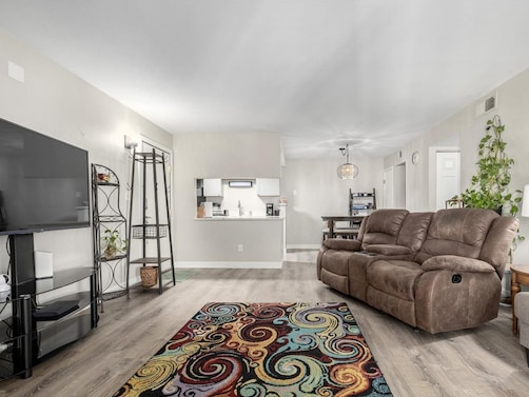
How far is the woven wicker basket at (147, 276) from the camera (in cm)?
368.8
